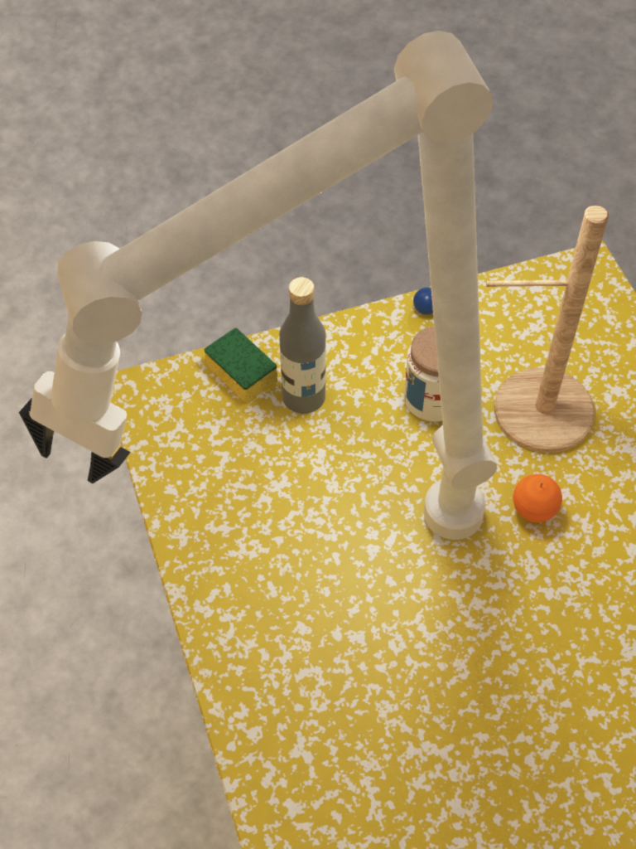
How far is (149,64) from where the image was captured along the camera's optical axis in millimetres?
3102

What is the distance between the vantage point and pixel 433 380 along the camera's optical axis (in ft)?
5.128

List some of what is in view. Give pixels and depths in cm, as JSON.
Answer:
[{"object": "sponge", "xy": [241, 365], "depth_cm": 165.2}]

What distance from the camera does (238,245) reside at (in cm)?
275.6

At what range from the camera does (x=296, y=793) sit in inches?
53.74

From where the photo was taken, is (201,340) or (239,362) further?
(201,340)

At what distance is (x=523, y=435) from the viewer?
161.5 cm

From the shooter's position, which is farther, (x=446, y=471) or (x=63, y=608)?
(x=63, y=608)

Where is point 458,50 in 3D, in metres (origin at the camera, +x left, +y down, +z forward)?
(-0.109, -0.290, 0.937)

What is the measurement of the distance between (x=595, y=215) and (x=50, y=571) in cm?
136.4

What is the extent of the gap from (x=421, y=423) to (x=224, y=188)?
0.728 metres

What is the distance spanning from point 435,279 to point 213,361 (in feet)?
1.934

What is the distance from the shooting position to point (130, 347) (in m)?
2.595

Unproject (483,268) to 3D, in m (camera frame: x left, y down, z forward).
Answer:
(-0.371, -0.351, 2.717)

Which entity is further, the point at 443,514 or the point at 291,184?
the point at 443,514

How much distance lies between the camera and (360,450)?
161.9cm

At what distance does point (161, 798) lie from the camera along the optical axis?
2059 millimetres

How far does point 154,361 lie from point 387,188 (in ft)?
4.282
